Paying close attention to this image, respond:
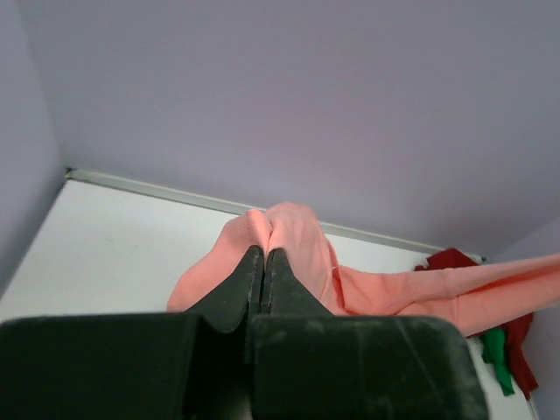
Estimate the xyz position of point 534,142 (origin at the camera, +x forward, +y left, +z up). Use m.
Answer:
(0.691, -0.514, 0.149)

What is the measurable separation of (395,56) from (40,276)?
2.422 ft

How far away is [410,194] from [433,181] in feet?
0.20

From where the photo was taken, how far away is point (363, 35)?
535mm

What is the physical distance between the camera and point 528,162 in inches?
28.90

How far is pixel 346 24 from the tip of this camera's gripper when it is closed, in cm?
49.5

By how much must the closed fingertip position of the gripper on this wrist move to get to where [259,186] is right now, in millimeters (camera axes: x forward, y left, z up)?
(674, 50, 84)

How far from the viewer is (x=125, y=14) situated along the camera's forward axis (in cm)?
52.0

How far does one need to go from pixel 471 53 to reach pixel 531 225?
0.58 metres

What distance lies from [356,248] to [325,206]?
0.14 meters

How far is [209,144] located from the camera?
72.5cm

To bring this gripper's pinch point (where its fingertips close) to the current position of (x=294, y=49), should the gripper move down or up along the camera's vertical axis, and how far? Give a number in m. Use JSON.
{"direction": "up", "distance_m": 0.287}

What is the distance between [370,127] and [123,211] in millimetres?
558

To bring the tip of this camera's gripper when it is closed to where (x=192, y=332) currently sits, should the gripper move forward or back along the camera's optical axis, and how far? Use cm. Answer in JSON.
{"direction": "back", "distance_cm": 11.1}

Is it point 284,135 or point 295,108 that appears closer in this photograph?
point 295,108

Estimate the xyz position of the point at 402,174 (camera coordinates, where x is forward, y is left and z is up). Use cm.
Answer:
(77.7, -27.2, 9.2)

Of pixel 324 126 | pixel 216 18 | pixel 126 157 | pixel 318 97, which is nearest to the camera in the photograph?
pixel 216 18

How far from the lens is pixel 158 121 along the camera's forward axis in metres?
0.68

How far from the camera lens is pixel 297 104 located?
0.64 meters

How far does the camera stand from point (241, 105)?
645mm

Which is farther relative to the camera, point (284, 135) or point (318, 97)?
point (284, 135)

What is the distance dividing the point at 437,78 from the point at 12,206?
793 millimetres

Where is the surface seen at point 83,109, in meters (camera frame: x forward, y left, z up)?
(0.662, 0.389, 0.205)

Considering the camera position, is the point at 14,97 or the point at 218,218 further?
the point at 218,218

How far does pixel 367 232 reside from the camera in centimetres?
95.4

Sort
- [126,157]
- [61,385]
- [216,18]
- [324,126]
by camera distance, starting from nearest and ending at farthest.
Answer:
[61,385] < [216,18] < [324,126] < [126,157]

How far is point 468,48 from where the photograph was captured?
0.55 meters
